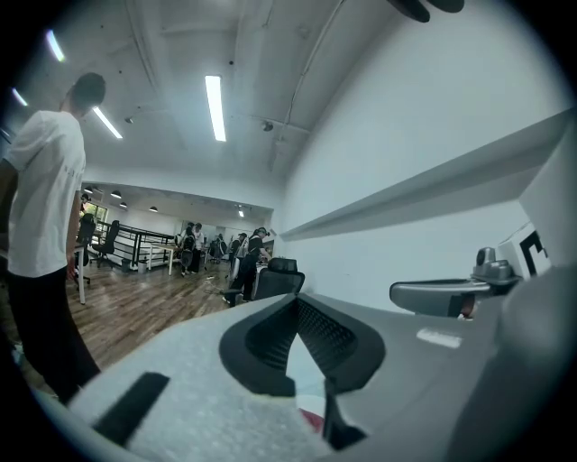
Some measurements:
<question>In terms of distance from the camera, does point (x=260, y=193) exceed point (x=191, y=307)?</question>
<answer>yes</answer>
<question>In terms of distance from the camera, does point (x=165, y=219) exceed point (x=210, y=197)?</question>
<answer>yes</answer>
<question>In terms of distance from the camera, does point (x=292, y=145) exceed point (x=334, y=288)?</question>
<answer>yes</answer>
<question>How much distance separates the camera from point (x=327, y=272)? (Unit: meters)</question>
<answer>1.28</answer>
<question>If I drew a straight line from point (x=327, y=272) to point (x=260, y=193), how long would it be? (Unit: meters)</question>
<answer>2.56</answer>
